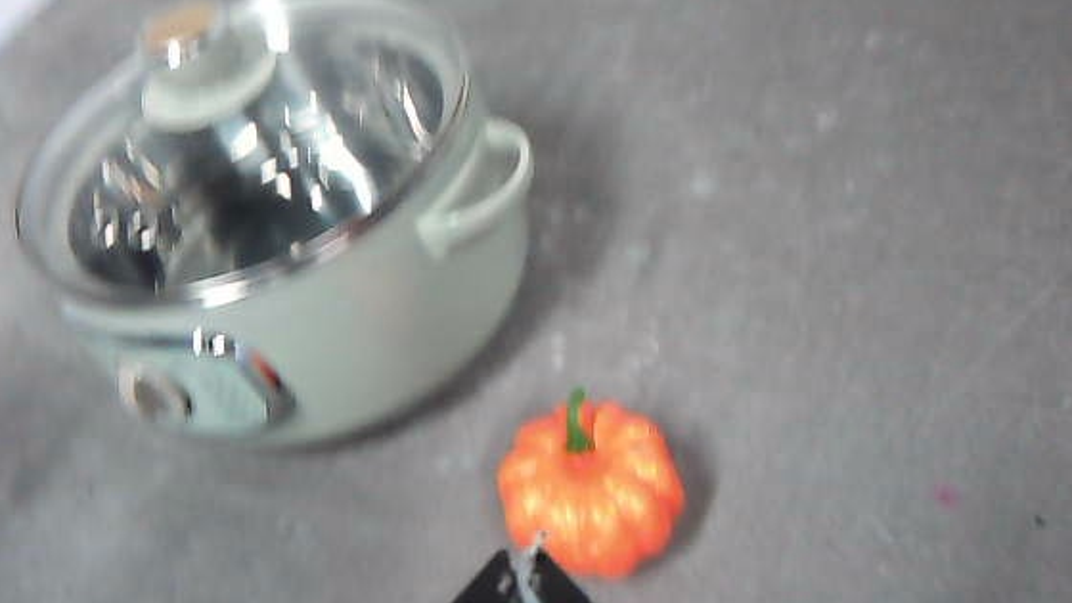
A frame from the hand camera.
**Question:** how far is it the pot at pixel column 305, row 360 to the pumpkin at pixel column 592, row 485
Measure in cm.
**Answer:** 14.4 cm

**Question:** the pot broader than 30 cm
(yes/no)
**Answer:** No

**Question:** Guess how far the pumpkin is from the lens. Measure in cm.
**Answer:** 36.7 cm

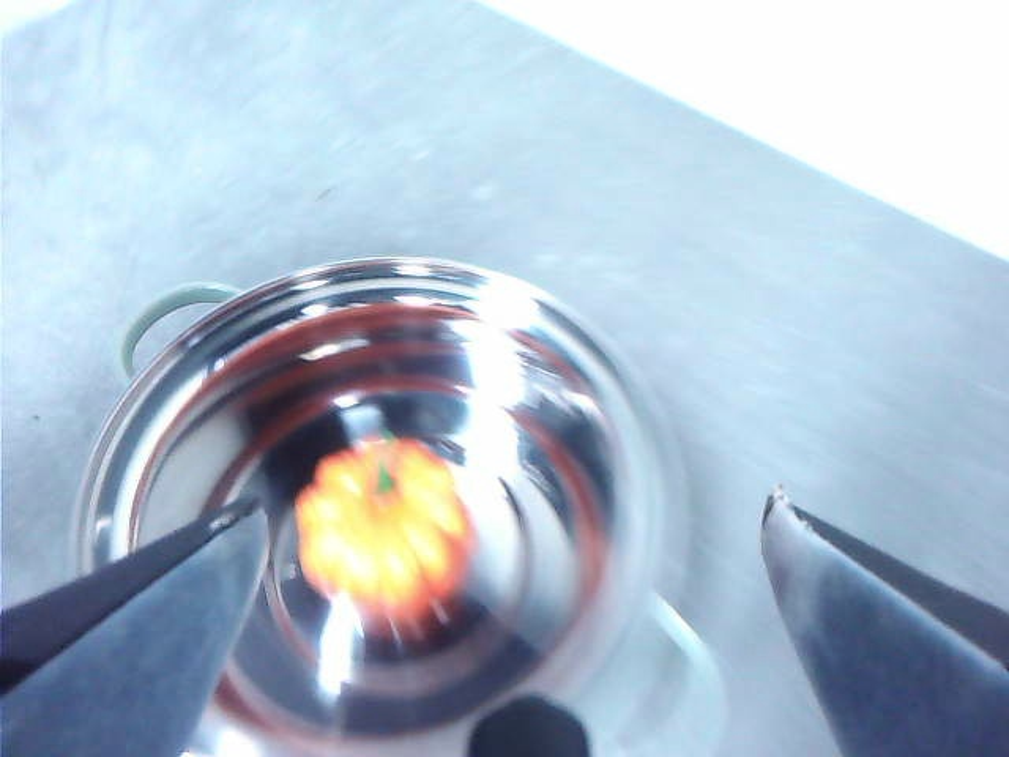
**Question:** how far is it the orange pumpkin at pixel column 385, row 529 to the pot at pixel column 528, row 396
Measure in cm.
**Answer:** 9.7 cm

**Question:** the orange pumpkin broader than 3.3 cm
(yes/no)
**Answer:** Yes

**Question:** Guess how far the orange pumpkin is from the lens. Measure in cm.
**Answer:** 30.6 cm

